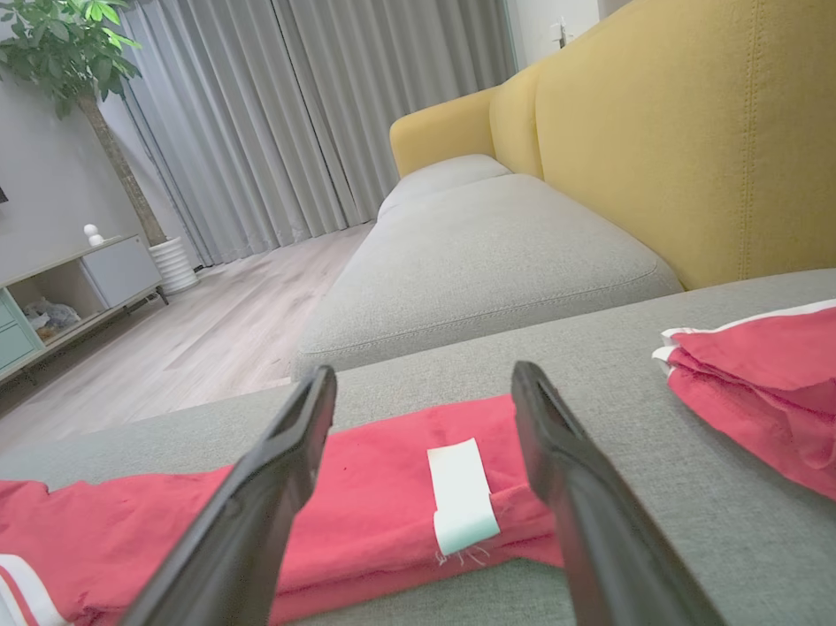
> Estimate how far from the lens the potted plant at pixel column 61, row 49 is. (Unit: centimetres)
244 cm from the camera.
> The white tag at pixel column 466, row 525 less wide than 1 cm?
No
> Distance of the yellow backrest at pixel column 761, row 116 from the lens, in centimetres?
About 43 cm from the camera.
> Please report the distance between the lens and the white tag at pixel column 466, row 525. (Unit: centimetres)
18 cm from the camera.
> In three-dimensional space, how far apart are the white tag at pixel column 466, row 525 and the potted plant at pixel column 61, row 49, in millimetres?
It's about 3577 mm.
